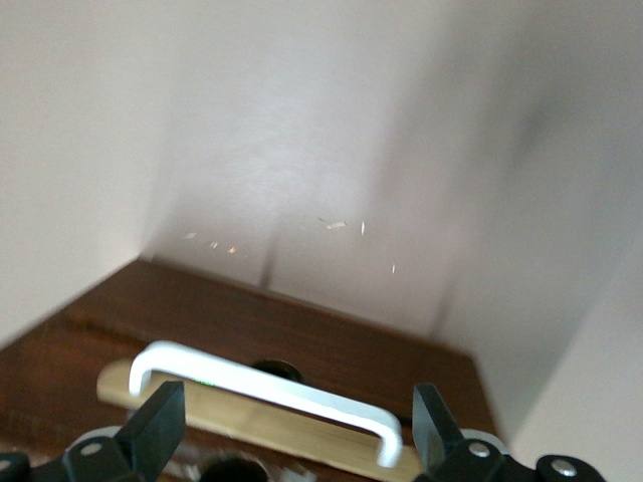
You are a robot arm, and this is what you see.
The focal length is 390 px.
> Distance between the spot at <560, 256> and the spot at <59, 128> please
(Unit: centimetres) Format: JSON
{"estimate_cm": 45.9}
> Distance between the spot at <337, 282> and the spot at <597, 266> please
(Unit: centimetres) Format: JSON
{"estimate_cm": 22.6}
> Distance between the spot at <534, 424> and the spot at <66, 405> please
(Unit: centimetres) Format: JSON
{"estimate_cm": 41.1}
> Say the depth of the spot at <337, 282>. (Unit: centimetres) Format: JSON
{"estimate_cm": 36.8}
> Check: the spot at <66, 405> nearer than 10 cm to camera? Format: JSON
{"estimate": false}
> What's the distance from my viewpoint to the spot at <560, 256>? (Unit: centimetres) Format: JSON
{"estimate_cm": 33.2}
